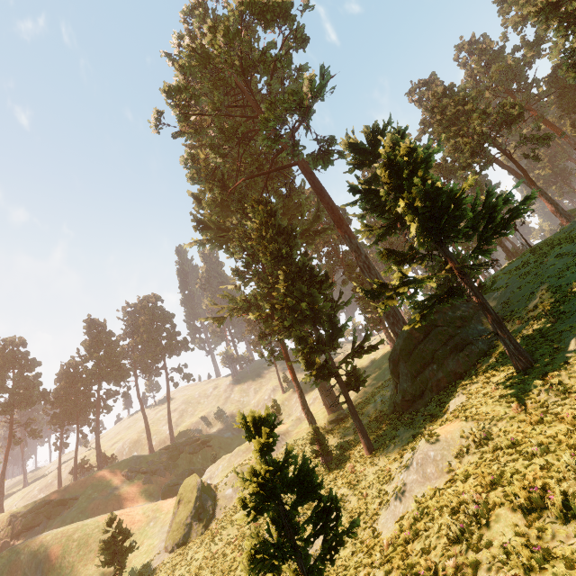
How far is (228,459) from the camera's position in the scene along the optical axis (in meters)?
37.1

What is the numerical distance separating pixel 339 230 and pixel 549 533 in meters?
25.3

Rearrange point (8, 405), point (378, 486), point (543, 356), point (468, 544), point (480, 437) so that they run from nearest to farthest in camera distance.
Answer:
point (468, 544) → point (480, 437) → point (543, 356) → point (378, 486) → point (8, 405)

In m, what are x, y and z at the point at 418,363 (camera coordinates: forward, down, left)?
(21.80, 5.69, -9.91)

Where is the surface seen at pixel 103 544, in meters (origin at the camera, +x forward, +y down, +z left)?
(25.12, 22.42, 16.06)

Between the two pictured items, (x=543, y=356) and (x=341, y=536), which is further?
(x=543, y=356)

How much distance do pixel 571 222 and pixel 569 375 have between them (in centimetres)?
2569

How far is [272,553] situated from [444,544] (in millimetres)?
4681

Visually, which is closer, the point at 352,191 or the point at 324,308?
the point at 352,191

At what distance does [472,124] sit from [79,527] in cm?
6629

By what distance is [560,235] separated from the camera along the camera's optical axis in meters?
27.0

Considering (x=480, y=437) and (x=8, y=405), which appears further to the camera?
(x=8, y=405)

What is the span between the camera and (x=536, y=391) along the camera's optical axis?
10.9 metres

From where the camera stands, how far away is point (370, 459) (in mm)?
19953

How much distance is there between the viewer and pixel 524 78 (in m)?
51.6

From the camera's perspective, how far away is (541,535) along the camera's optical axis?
6184 mm

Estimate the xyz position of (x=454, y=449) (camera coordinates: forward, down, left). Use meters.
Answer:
(11.45, 6.42, -6.60)

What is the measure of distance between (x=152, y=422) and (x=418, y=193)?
8737 centimetres

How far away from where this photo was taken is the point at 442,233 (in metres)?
14.8

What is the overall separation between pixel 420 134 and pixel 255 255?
4513 centimetres

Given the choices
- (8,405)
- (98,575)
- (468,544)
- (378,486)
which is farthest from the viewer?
(8,405)

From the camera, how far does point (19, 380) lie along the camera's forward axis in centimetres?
5269

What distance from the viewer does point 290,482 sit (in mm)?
8430
